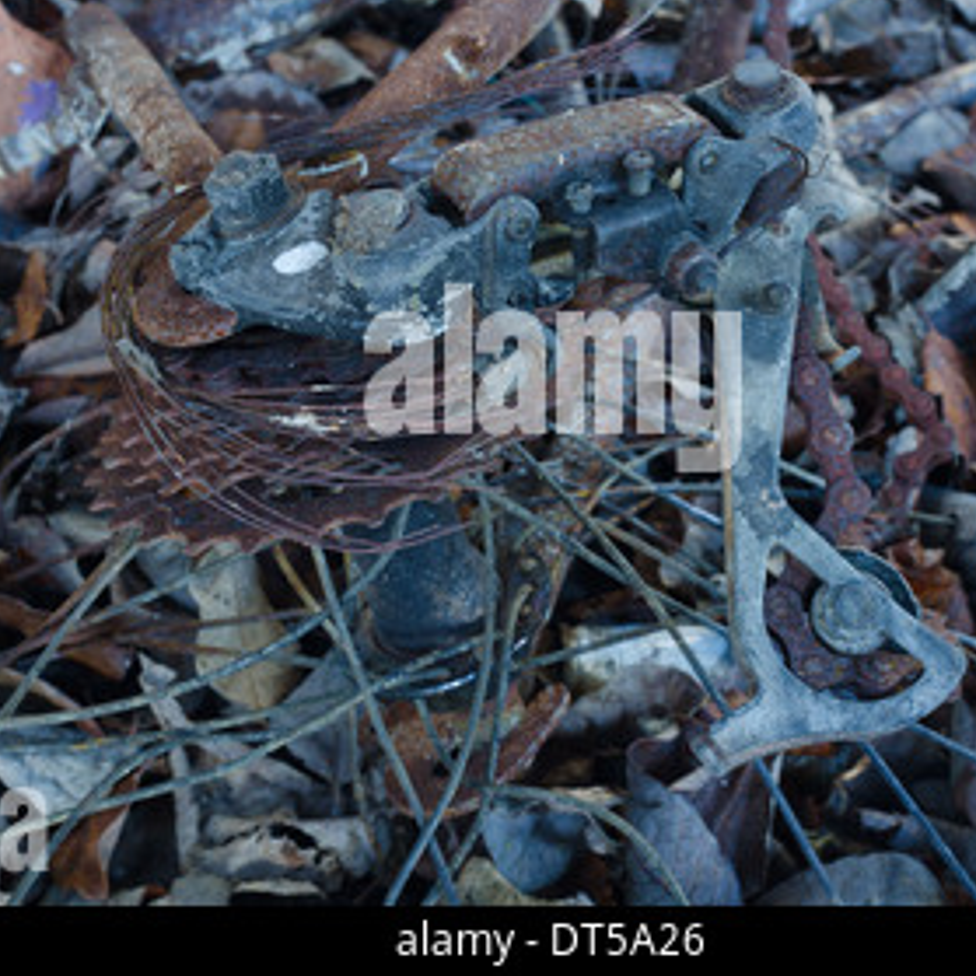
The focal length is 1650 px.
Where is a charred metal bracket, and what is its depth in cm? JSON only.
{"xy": [557, 236], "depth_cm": 30.0}
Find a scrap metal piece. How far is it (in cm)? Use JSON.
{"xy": [802, 543], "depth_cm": 31.6}
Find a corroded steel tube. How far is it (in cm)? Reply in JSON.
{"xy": [141, 96], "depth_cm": 34.1}
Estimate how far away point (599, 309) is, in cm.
30.0
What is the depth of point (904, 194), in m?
0.472
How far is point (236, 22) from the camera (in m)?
0.451
